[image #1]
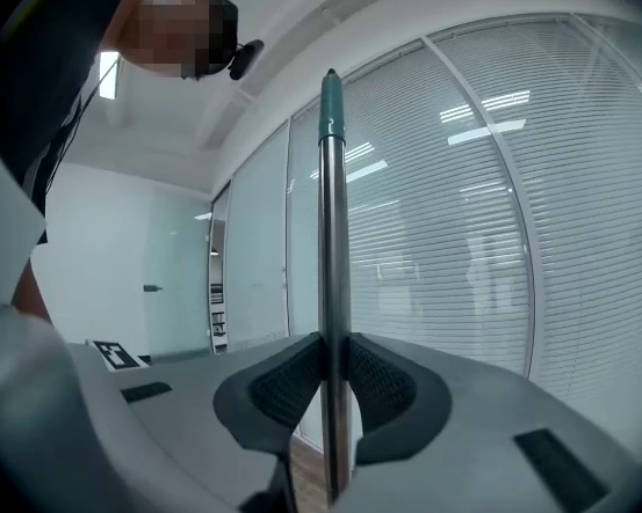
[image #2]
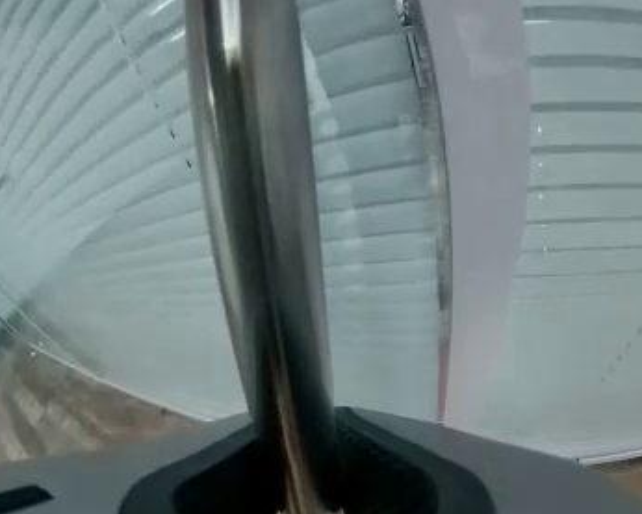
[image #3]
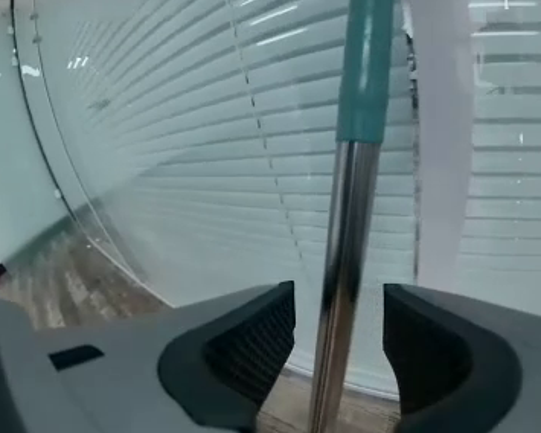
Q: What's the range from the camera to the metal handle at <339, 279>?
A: approx. 11.2 cm
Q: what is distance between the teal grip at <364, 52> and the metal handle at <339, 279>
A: approx. 11.2 cm
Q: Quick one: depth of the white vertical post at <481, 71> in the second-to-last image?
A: approx. 9.7 cm
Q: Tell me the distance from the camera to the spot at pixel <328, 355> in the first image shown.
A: approx. 10.6 cm
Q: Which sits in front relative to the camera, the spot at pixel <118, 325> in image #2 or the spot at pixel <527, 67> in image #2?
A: the spot at pixel <527, 67> in image #2
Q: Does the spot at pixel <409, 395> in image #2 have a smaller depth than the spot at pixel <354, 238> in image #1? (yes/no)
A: yes
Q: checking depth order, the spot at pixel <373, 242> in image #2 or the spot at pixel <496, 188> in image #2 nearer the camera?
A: the spot at pixel <496, 188> in image #2
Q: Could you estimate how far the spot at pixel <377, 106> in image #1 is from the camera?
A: approx. 64.0 cm
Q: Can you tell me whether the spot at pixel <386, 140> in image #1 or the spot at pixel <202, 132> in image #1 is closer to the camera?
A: the spot at pixel <386, 140> in image #1
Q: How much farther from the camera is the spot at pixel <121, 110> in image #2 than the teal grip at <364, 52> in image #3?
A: 7.7 cm
